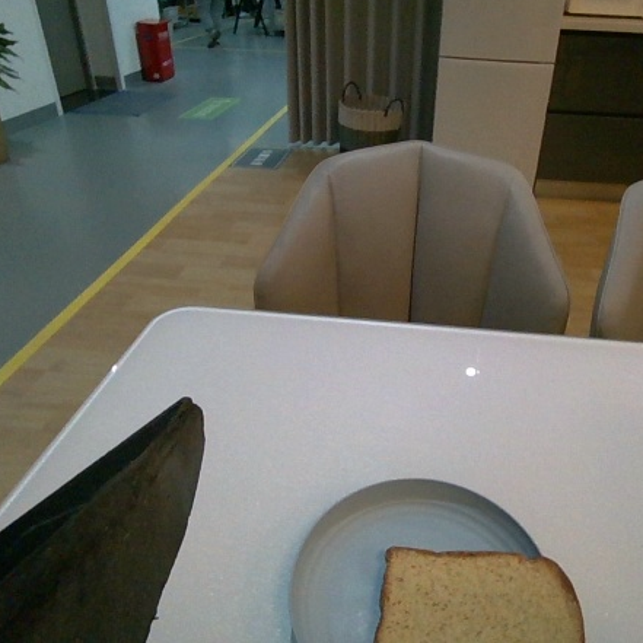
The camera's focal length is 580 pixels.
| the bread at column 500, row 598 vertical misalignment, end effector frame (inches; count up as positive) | -12.2 |
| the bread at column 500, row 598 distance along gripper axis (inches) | 6.6 |
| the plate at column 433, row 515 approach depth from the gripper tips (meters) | 0.259 |
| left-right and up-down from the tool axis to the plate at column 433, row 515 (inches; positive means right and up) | 1.3, -13.2 |
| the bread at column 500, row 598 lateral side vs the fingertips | right |
